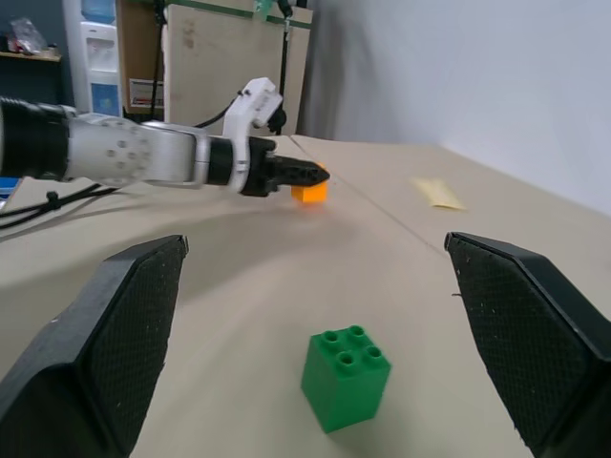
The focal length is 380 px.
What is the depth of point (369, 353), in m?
0.189
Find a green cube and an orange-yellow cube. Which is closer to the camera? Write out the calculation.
Green cube: pixel (346, 375), depth ≈ 17.5 cm
Orange-yellow cube: pixel (307, 191), depth ≈ 43.7 cm
Compare the depths: 17.5 < 43.7
Closer: green cube
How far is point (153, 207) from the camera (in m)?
0.377
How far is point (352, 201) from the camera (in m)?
0.482
